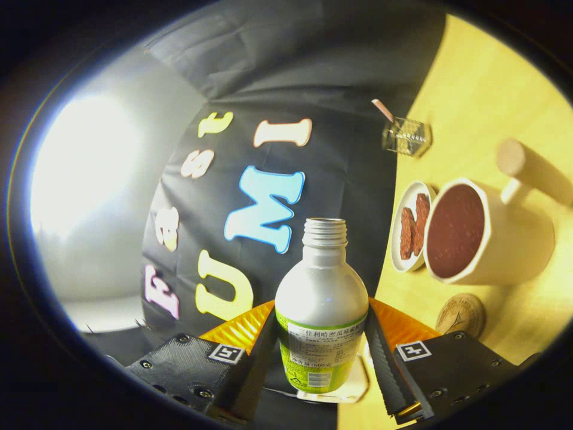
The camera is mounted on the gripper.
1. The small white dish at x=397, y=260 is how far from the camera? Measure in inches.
13.9 in.
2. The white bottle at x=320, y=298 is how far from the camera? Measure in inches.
3.9 in.
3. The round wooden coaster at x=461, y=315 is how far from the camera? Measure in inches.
4.8 in.
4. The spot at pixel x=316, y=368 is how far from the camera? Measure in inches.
3.7 in.
